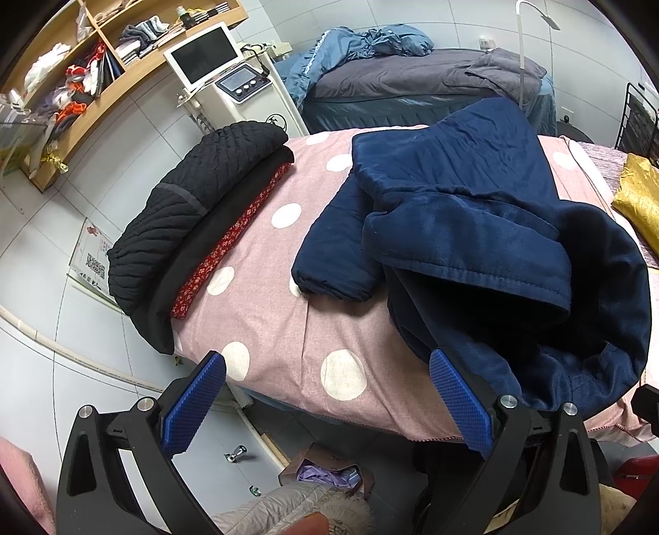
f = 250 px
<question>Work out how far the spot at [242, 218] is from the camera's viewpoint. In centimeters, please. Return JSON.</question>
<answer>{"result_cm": 52.9}</answer>
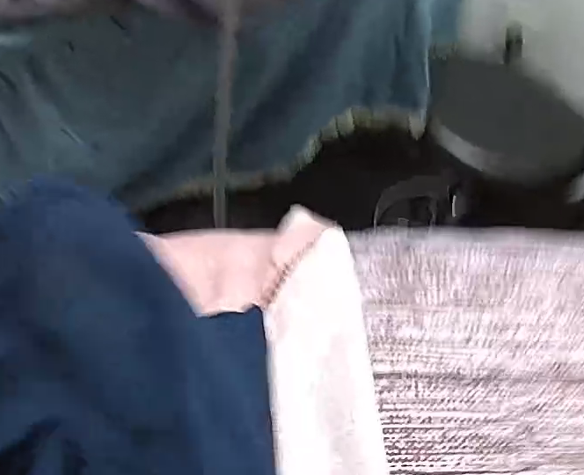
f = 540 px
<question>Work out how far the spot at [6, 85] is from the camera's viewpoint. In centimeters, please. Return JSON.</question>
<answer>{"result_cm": 78.0}</answer>
